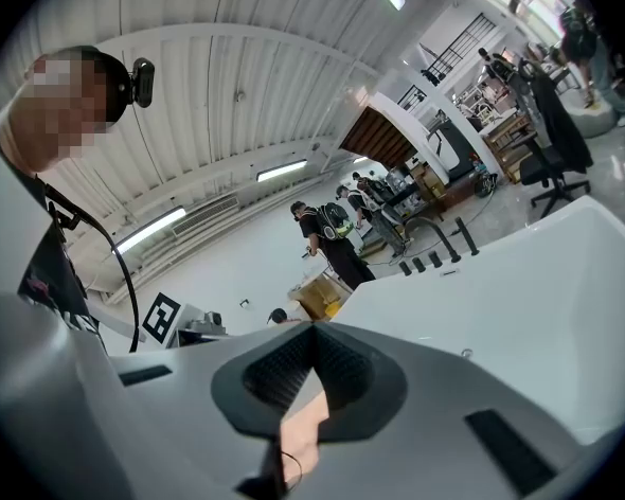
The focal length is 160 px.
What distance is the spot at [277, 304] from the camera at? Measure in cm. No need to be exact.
319 cm
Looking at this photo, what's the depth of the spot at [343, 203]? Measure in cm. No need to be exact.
445 cm
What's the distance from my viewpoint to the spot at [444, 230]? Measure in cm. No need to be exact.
193 cm
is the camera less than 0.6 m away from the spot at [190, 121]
No
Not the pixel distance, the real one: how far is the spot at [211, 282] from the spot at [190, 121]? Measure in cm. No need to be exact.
270 cm
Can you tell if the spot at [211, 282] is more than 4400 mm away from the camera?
No
